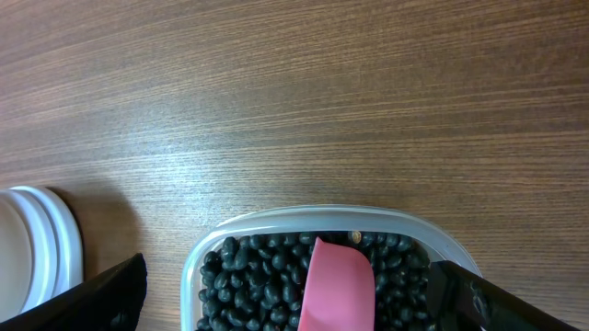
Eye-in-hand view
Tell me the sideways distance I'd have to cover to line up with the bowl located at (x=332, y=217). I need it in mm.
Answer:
21 mm to the right
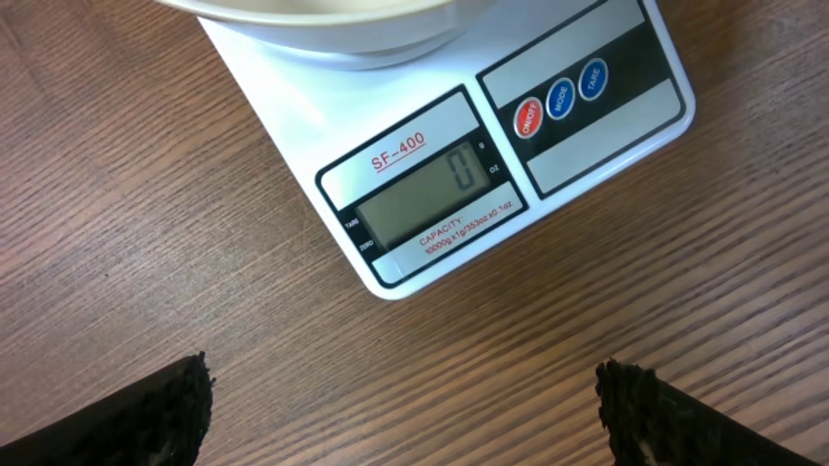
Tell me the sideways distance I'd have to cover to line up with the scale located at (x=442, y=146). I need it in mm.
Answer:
11 mm to the right
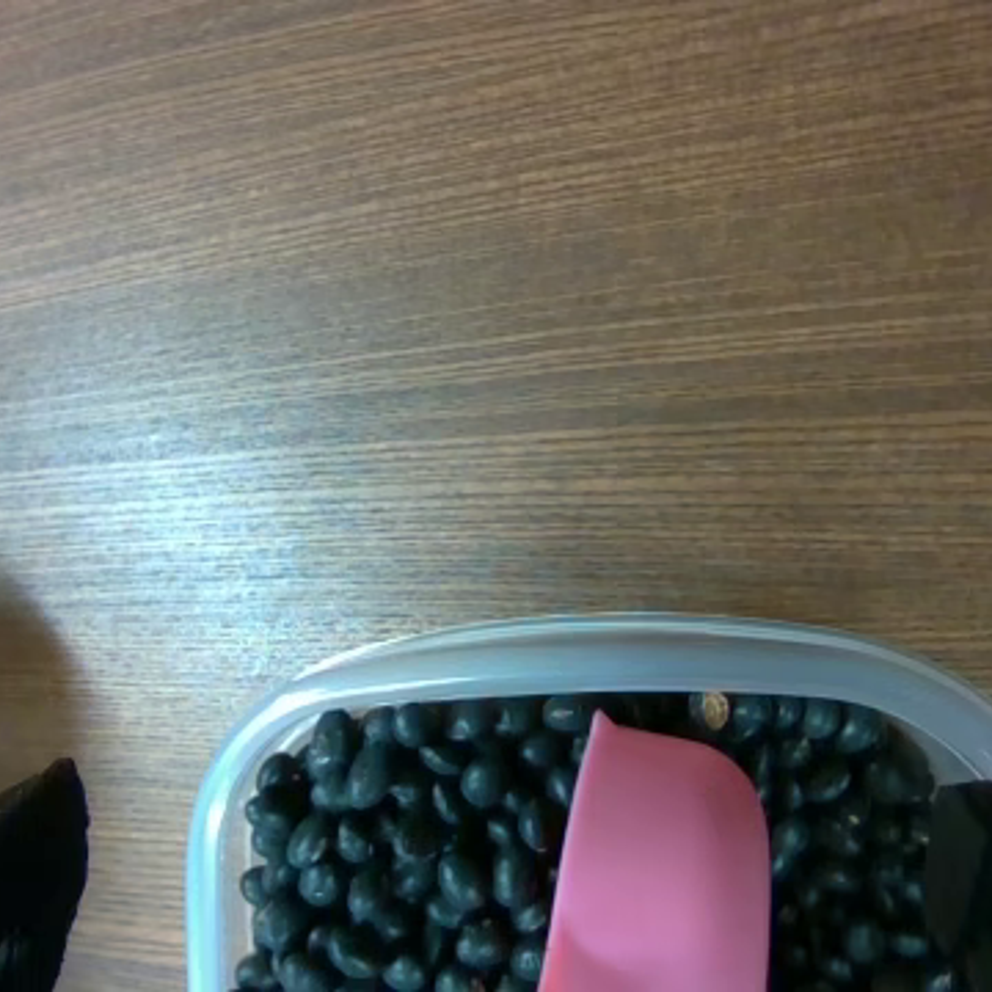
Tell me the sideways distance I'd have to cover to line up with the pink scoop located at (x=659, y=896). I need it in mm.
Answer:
22 mm to the right
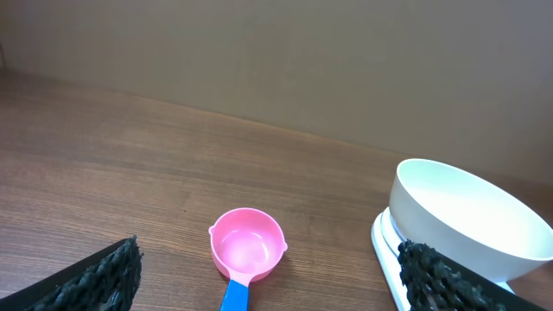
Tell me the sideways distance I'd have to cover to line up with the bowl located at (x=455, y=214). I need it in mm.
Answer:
243 mm to the right
